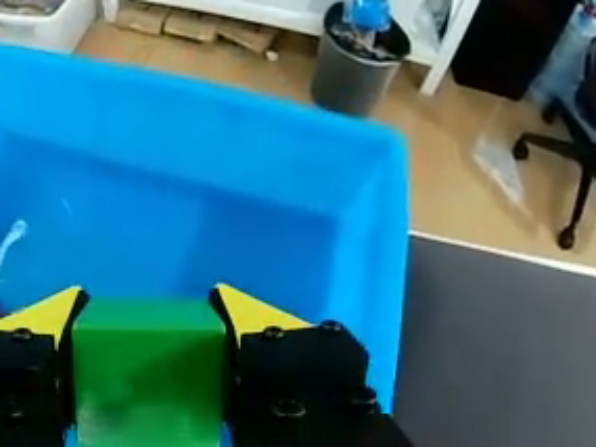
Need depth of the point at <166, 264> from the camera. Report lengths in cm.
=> About 21.1 cm
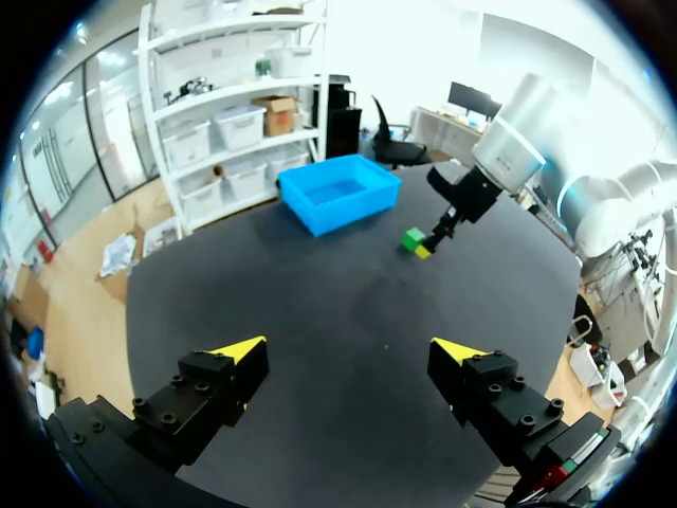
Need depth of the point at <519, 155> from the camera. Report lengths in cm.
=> About 20.7 cm
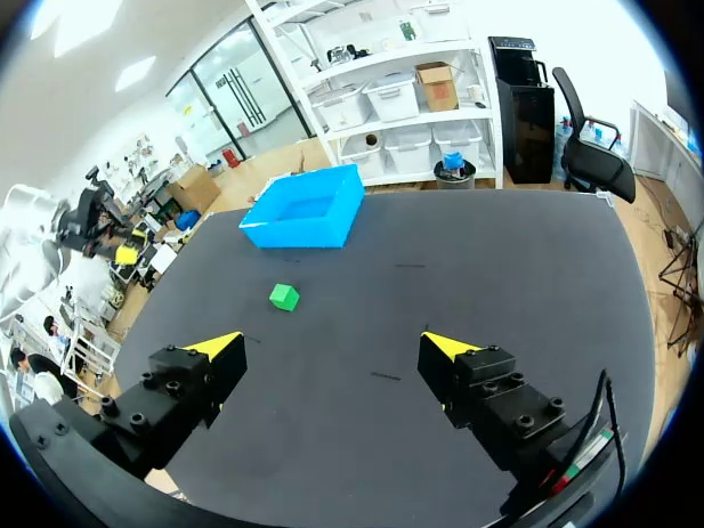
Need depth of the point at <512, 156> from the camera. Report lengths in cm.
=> About 122.6 cm
